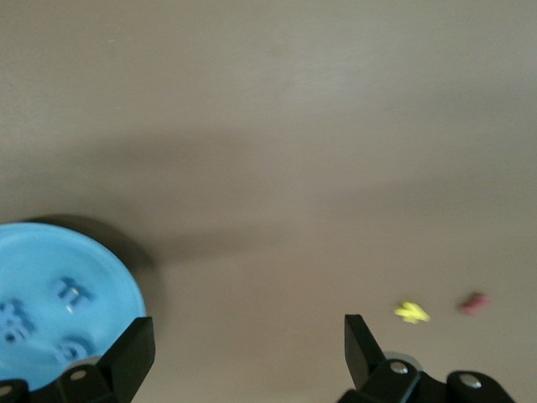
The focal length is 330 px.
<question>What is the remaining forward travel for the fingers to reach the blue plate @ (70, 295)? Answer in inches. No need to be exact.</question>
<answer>6in</answer>
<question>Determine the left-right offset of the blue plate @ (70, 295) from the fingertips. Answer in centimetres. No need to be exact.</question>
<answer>19cm left</answer>
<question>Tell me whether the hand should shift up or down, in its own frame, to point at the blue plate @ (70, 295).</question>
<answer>down</answer>
